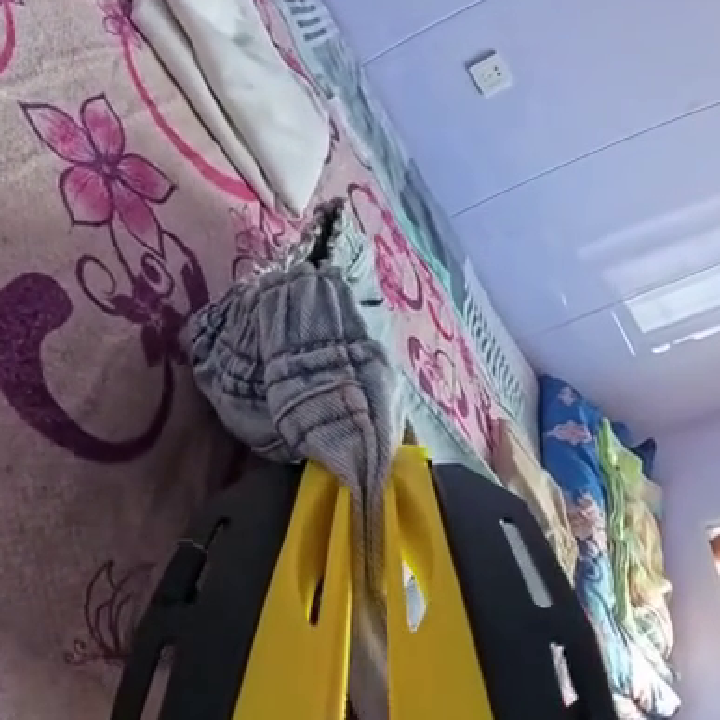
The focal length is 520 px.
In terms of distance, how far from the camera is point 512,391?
65.96 inches

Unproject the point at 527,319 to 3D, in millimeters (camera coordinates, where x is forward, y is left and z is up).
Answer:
(1944, -637, 168)

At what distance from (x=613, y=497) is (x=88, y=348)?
1.655 meters

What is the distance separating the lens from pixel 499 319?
6.137 ft

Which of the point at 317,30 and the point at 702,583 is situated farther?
the point at 702,583

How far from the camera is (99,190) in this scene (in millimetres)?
352

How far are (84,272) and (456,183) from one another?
5.118 ft

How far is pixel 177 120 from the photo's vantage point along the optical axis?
1.596ft

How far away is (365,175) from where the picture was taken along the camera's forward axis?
1.050 m

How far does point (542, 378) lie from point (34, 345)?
199.4 centimetres

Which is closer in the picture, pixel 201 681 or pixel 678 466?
pixel 201 681

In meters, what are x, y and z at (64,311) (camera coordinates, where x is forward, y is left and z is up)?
(0.279, 0.172, 0.033)

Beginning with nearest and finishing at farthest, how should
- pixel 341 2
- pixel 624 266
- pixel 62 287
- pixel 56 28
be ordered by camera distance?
pixel 62 287, pixel 56 28, pixel 341 2, pixel 624 266

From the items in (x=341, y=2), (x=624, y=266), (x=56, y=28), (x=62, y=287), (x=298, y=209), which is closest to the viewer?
(x=62, y=287)

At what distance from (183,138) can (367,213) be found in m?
0.510

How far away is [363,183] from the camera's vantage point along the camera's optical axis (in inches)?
39.75

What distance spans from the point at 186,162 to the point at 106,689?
445 millimetres

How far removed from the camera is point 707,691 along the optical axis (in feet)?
4.178

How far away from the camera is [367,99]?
1.369m

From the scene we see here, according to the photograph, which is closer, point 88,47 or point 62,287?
point 62,287

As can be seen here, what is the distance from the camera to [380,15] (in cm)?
140.9

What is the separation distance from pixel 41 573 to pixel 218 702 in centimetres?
20.1

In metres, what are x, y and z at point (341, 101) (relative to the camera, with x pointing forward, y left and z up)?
(1.128, 0.045, 0.591)
